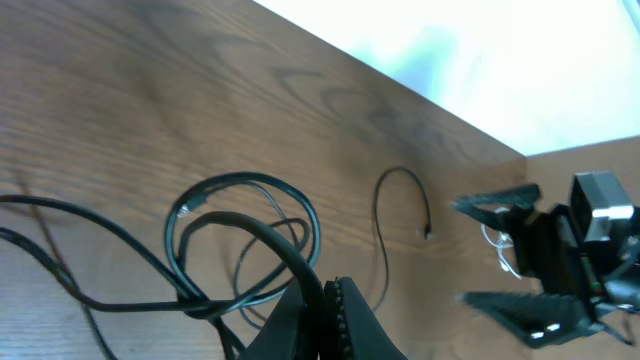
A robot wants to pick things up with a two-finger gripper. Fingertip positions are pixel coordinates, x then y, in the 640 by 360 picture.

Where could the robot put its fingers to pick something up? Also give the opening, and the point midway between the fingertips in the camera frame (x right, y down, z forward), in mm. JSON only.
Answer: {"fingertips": [[263, 191], [269, 168]], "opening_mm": 36, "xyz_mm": [-81, -1, 472]}

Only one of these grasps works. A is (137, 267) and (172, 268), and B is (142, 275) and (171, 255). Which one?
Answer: B

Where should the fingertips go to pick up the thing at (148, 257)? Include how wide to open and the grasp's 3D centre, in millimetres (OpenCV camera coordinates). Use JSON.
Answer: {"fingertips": [[141, 271], [164, 251]], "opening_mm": 30, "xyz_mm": [-193, 92, 370]}

